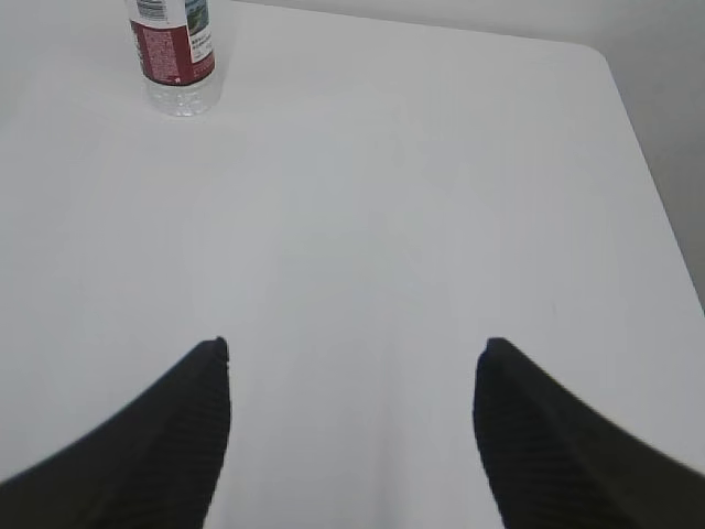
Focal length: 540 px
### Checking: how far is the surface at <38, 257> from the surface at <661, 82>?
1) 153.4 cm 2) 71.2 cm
2) 71.2 cm

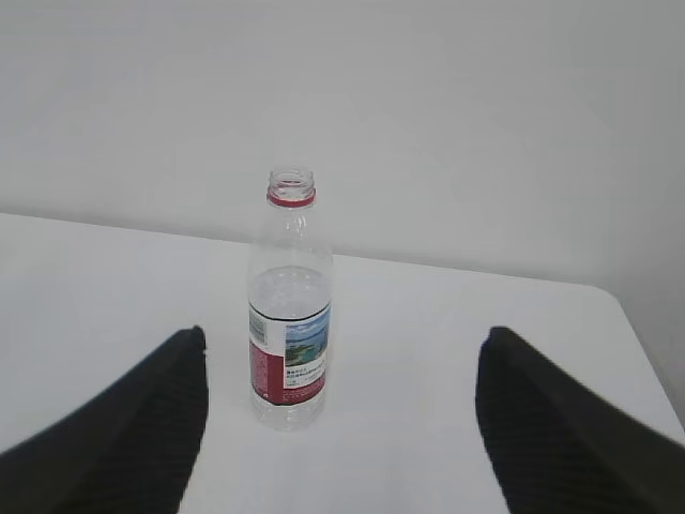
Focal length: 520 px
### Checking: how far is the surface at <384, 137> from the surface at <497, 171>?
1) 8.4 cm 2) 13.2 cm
2) 13.2 cm

